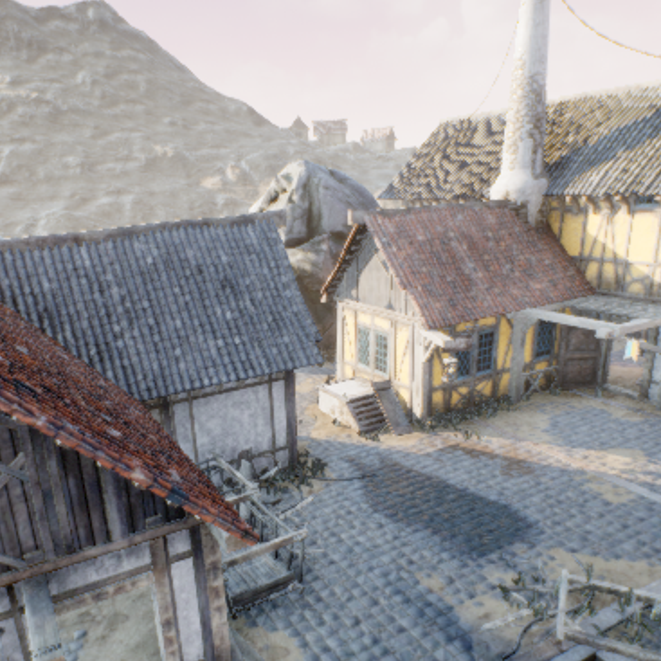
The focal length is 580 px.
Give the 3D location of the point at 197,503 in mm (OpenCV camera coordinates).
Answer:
(-1424, 1842, 5842)

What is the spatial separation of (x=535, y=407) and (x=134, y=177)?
212ft

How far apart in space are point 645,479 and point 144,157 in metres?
75.8

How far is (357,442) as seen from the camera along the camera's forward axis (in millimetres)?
15666

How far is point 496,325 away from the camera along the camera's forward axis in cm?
1745

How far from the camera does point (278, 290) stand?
13.4 metres

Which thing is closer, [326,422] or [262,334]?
[262,334]

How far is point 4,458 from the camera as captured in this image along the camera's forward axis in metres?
5.28

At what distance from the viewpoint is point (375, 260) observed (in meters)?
17.2

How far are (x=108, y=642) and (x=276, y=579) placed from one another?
9.53ft

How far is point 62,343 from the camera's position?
10.7 meters

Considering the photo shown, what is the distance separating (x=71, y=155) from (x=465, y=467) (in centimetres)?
7268

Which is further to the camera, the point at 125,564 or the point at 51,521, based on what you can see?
the point at 125,564

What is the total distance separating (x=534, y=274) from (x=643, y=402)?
4.90 m

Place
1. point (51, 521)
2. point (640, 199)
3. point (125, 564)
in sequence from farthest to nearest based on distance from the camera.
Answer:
point (640, 199) → point (125, 564) → point (51, 521)

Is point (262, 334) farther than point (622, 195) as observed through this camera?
No

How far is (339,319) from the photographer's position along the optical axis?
760 inches

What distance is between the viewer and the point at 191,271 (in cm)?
1260

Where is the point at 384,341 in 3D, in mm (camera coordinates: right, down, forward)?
(1500, 386, 17404)

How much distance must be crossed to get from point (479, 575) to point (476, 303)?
8.31 metres

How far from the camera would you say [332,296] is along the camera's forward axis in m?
19.4

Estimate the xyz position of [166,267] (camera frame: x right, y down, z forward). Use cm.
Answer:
(-362, -135, 1242)

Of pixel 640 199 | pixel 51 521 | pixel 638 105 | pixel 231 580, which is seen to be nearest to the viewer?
pixel 51 521
